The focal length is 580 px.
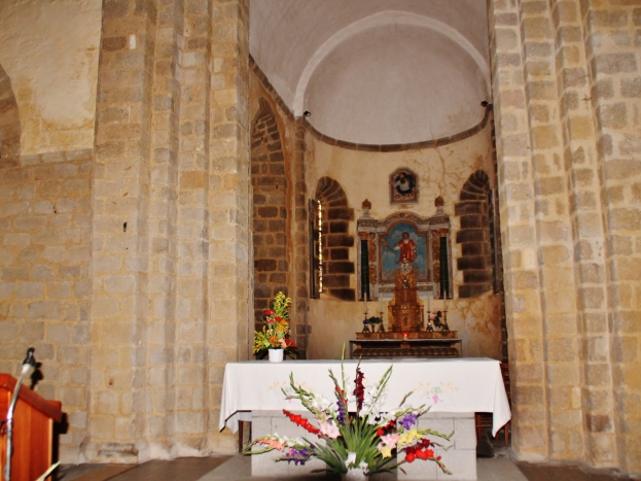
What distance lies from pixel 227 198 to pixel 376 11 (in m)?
5.91

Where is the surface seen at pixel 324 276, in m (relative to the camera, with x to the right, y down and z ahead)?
(0.08, 0.73, 11.78)

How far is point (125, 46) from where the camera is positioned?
6142 mm

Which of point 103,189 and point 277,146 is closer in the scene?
point 103,189

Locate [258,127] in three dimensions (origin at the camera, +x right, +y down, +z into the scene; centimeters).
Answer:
(-101, -185, 950)

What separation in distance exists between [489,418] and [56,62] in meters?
6.32

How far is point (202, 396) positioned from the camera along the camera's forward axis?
5.82m

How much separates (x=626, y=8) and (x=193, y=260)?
15.9 feet

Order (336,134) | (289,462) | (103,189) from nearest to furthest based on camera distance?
(289,462) < (103,189) < (336,134)

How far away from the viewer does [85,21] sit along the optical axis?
659 centimetres

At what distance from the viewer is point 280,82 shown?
9.85m

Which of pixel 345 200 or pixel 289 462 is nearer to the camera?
pixel 289 462

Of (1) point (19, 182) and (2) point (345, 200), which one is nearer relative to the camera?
(1) point (19, 182)

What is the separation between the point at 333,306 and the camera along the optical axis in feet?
37.5

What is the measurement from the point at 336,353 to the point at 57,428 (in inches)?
245

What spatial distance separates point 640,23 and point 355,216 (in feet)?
23.6

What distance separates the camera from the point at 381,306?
454 inches

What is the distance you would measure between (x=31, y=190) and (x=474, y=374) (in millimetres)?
4984

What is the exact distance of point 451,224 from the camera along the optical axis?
11.6 m

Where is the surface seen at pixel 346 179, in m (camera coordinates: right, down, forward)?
(0.53, -1.26, 12.03)

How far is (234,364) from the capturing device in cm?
533

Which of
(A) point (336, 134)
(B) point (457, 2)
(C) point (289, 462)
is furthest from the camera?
(A) point (336, 134)

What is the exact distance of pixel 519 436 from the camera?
537 centimetres
